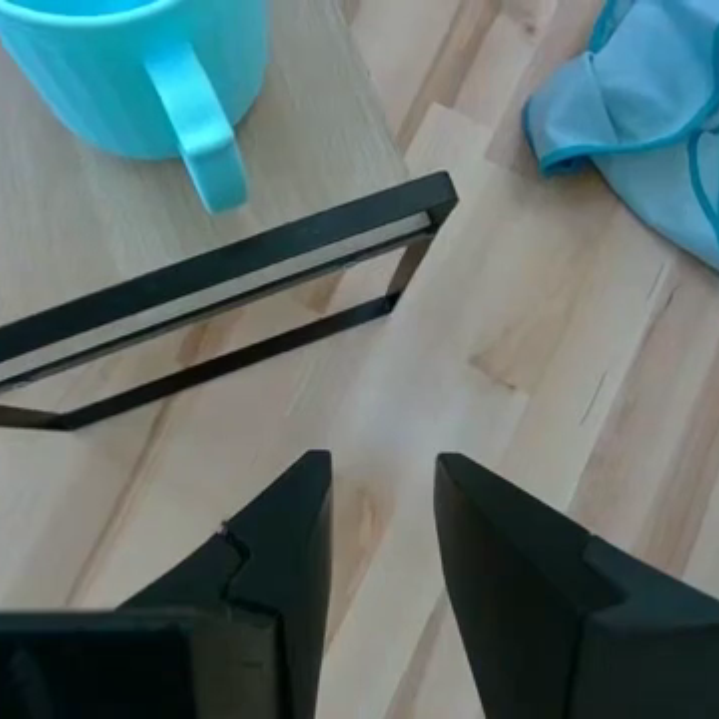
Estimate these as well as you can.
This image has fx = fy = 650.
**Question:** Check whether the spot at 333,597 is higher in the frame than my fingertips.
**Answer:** no

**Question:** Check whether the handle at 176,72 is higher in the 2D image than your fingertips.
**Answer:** yes

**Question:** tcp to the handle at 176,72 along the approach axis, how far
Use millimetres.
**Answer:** 83 millimetres

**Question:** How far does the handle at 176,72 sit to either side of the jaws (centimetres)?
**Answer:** left by 4.9 centimetres

